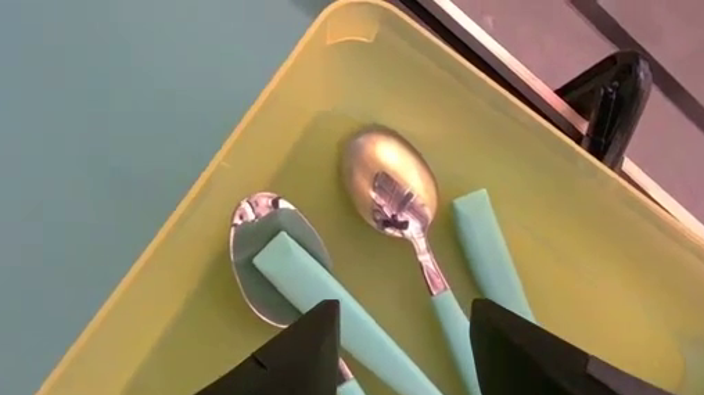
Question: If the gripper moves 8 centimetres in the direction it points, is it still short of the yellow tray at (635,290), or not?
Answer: Yes.

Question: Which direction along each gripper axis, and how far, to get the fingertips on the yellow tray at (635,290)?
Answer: 11.7 centimetres right, 3.9 centimetres down, 10.2 centimetres forward.

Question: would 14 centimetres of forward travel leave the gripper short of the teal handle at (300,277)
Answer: No.

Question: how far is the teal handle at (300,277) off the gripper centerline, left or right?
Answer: 3.9 centimetres left.

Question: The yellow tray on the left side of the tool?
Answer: No.

